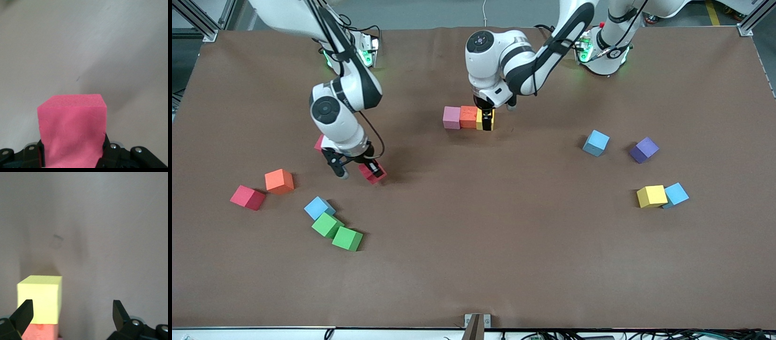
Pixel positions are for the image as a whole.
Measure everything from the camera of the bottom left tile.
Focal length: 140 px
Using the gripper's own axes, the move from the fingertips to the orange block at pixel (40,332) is 5.0 centimeters to the left, 5.1 centimeters down and 2.9 centimeters forward.
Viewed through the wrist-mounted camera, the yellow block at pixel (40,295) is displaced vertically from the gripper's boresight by 0.5 centimeters up.
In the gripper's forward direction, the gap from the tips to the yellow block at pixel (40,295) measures 2.9 centimeters.
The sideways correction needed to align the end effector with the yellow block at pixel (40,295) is 4.8 centimeters to the left.
